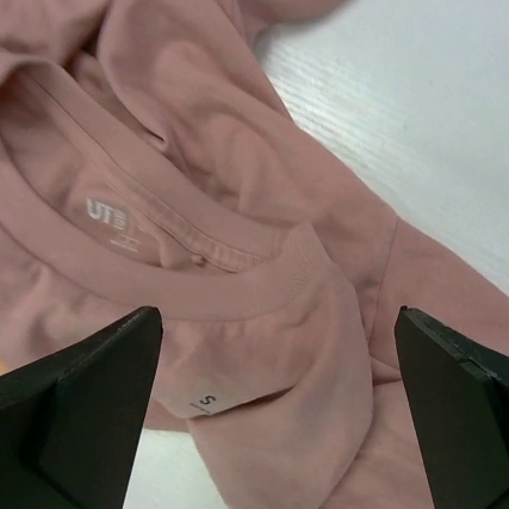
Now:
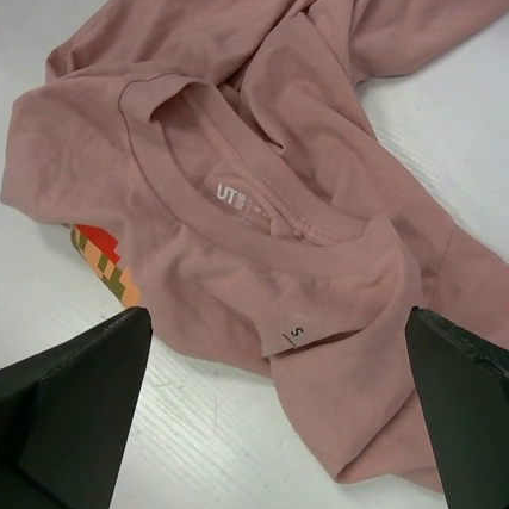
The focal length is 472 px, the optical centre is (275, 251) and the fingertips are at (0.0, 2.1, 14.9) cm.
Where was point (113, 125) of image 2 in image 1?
out of view
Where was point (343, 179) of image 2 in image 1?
[251, 173]
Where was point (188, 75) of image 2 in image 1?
[20, 50]
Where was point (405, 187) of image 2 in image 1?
[330, 176]
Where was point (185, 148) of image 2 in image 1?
[33, 154]
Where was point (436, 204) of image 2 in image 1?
[372, 194]
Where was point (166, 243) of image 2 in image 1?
[22, 297]
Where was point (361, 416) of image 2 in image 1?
[304, 489]
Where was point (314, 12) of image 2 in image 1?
out of view
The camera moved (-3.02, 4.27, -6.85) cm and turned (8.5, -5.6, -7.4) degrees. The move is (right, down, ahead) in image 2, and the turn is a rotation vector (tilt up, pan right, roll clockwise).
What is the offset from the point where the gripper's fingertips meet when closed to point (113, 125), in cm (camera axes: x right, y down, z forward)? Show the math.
In image 1: out of view, so can't triangulate
Depth: about 29.7 cm
Right of the camera = (x - centre x) * depth / focal length = (113 - 275) * 29.7 / 472 = -10.2 cm
Down from the camera = (y - centre y) * depth / focal length = (125 - 251) * 29.7 / 472 = -7.9 cm
Offset = (right, down, depth) - fingertips = (-10.2, -7.9, 29.7) - (0.0, 2.1, 14.9) = (-10.2, -10.0, 14.8) cm
Between the fingers? no
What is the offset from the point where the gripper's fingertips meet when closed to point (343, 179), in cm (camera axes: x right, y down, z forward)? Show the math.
In image 1: (251, 173)
Lens distortion: small
Without the rotation = (251, 173) rotated by (-8.5, 5.6, 7.4) degrees = (303, 244)
Shift in y = 244 - 179 = 65 px
Pixels from centre = 244 - 251 = -7 px
Depth = (focal length * move down - pixels from centre * move ahead) / shift = (472 * 4.27 - (-7) * (-6.85)) / 65 = (2015.44 - 47.95) / 65 = 1967.49 / 65 = 30.3 cm
Right of the camera = (x - centre x) * depth / focal length = (343 - 275) * 30.3 / 472 = 4.4 cm
Down from the camera = (y - centre y) * depth / focal length = (179 - 251) * 30.3 / 472 = -4.6 cm
Offset = (right, down, depth) - fingertips = (4.4, -4.6, 30.3) - (0.0, 2.1, 14.9) = (4.4, -6.7, 15.4) cm
Between the fingers? no
